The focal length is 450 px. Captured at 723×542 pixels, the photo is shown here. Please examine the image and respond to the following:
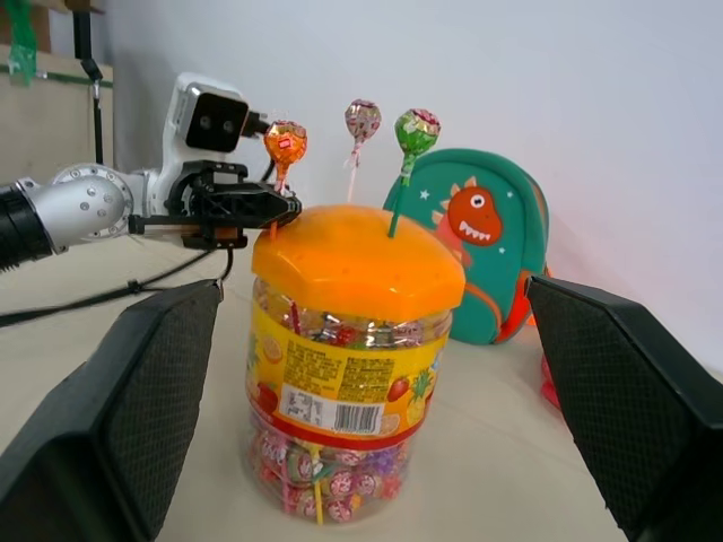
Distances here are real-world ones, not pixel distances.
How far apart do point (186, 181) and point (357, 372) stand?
184mm

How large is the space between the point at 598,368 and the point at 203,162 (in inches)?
11.95

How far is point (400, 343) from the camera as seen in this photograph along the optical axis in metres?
0.28

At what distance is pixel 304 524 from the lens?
31.2 cm

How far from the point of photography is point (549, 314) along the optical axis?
93mm

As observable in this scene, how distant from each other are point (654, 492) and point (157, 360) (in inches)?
2.98

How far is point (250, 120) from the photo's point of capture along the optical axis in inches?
13.46

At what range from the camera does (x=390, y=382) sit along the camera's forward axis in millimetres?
275

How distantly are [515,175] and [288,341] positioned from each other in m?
0.46

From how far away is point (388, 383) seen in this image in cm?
27.4

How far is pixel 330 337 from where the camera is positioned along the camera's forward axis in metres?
0.26

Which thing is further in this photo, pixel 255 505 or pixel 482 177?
pixel 482 177

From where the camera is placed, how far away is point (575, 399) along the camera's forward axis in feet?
0.27

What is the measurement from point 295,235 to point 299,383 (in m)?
0.09

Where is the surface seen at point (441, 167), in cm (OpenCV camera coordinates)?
(12.3, -14.5, 63.6)

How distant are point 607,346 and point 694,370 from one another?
0.47 inches

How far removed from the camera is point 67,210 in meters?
0.33

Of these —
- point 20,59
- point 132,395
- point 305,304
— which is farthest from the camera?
point 20,59

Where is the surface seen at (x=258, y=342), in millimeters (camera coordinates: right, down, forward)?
(-65, 50, 300)

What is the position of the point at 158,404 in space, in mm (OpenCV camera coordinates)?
(-30, 21, 68)

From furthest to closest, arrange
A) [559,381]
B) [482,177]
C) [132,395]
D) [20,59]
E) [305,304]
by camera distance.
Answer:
[20,59], [482,177], [305,304], [559,381], [132,395]

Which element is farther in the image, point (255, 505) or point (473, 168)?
point (473, 168)
